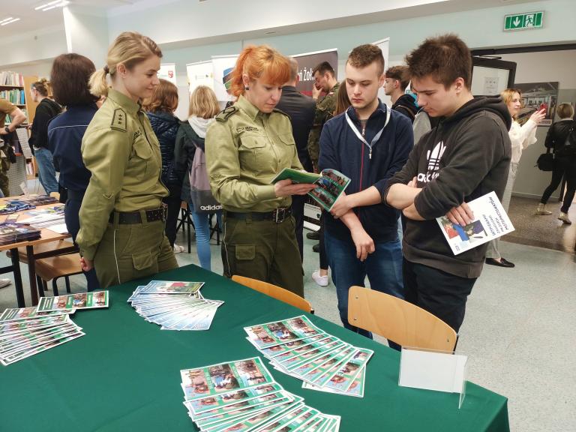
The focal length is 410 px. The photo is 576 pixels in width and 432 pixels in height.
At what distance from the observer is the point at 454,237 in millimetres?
1415

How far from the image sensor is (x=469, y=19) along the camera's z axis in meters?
4.68

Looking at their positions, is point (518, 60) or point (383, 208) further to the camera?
point (518, 60)

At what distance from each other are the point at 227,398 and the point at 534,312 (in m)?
2.89

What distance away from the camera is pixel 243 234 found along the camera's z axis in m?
1.79

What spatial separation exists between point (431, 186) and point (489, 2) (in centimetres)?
408

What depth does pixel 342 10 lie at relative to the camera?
5.20m

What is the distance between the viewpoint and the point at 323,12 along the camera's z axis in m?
5.38

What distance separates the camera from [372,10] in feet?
16.2

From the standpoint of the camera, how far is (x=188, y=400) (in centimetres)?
98

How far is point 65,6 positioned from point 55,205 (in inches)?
246

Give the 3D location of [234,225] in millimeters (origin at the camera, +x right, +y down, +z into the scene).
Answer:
(-236, 41, 1807)

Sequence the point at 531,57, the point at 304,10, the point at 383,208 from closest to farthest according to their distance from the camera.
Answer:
the point at 383,208 → the point at 304,10 → the point at 531,57

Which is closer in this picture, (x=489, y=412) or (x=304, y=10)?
(x=489, y=412)

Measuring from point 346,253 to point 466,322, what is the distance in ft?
4.77

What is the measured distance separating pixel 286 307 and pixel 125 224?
28.2 inches

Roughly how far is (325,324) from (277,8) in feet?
18.4

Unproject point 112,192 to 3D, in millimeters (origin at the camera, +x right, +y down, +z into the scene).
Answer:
(-647, -87, 1515)

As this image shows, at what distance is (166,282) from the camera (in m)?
1.63

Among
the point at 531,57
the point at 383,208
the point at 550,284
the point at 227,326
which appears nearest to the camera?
the point at 227,326

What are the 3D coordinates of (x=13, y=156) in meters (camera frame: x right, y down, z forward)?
(-3.08, -0.67, 4.61)

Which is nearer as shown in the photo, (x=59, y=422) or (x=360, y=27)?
(x=59, y=422)

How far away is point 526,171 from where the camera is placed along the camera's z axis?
7488 mm
